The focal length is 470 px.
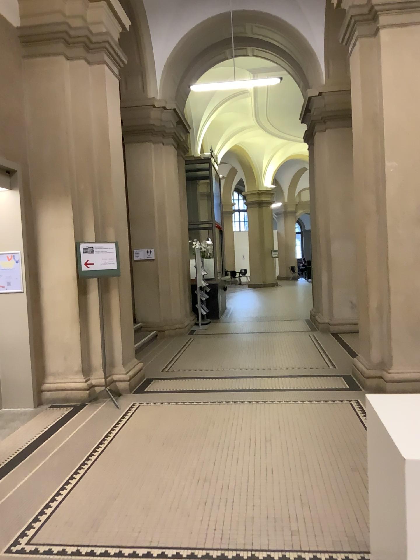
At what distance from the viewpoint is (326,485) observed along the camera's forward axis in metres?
3.13

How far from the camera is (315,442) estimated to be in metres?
3.84

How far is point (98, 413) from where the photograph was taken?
4809mm

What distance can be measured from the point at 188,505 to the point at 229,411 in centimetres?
174

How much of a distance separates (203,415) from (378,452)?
3149mm

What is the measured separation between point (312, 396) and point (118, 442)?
6.86ft

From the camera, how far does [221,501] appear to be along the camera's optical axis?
3008 mm

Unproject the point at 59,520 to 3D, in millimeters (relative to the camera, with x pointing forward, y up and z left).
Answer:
(2854, -1480, 927)

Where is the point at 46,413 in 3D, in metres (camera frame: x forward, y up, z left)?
(4.93, -1.43, 1.74)

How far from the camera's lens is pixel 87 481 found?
11.0 ft

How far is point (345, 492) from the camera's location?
3029mm

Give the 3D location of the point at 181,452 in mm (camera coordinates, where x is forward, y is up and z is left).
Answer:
(3771, -1408, 236)

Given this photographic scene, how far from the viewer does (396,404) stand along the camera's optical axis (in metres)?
1.71

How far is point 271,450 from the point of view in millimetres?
3736

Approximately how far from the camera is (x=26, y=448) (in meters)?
3.97
